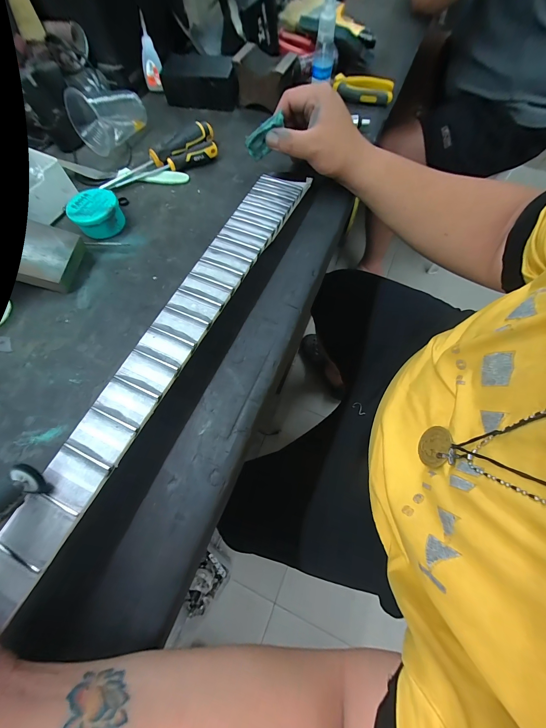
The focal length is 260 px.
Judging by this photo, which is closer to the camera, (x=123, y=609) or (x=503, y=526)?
(x=503, y=526)

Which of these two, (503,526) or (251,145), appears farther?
(251,145)

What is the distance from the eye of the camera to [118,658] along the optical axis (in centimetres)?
18.6

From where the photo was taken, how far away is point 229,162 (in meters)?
0.413

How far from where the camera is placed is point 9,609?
176mm

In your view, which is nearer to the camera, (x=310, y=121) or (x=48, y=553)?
(x=48, y=553)

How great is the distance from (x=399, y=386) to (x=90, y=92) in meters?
0.689

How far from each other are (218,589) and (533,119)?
158.6 cm

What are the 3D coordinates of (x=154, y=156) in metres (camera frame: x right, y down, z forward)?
(-0.177, -0.311, 0.391)

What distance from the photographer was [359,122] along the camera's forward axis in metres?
0.431

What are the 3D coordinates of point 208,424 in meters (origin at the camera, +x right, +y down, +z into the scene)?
(-0.066, 0.062, 0.265)

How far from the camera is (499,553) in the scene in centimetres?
17.4

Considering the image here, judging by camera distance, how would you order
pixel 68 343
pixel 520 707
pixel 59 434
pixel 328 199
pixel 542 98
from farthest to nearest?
pixel 542 98 → pixel 328 199 → pixel 68 343 → pixel 59 434 → pixel 520 707

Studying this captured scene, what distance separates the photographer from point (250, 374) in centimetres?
28.5

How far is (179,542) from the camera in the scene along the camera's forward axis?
0.231 metres

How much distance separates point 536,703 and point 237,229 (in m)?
0.426

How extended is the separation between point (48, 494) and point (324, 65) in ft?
2.071

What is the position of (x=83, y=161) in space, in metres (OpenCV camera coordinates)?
(-0.304, -0.325, 0.418)

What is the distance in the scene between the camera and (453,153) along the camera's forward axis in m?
0.783

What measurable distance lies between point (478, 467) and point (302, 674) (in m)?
0.220

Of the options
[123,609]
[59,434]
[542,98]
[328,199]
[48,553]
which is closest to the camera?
[48,553]

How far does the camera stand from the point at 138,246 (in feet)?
1.169

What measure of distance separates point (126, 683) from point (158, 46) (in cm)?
82.6
